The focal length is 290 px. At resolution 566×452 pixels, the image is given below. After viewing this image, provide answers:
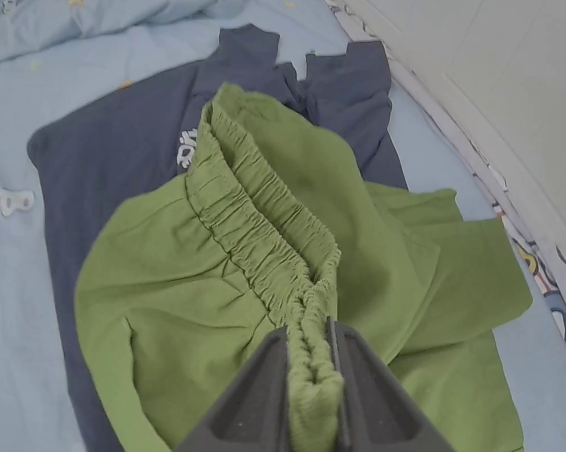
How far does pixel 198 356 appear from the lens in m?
0.150

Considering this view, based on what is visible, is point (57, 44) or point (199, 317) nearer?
point (199, 317)

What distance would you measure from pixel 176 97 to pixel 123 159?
0.348 feet

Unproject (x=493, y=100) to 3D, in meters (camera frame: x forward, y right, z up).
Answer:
(0.295, 0.267, 0.151)

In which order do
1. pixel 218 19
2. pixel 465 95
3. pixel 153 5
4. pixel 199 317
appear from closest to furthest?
1. pixel 199 317
2. pixel 465 95
3. pixel 153 5
4. pixel 218 19

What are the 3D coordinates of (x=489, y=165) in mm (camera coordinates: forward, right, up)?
(320, 265, 70)

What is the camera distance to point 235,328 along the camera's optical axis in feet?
0.514

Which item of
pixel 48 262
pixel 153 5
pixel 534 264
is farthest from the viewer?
pixel 153 5

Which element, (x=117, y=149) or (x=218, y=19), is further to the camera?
(x=218, y=19)

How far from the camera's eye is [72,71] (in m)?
0.351

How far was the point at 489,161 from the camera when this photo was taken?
323 millimetres

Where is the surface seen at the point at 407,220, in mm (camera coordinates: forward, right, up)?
(252, 111, 3)

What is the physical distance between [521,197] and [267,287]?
328mm

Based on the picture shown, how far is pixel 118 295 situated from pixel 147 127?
0.666ft

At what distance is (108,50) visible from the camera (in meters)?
0.380

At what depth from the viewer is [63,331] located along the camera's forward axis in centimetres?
19.8

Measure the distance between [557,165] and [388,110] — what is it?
0.687ft

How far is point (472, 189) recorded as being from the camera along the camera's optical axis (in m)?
0.310

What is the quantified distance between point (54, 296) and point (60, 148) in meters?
0.157

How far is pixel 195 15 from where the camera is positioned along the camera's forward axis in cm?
44.7

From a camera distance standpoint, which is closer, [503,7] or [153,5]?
[503,7]

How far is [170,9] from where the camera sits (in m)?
0.406

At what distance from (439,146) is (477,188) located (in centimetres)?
7.5
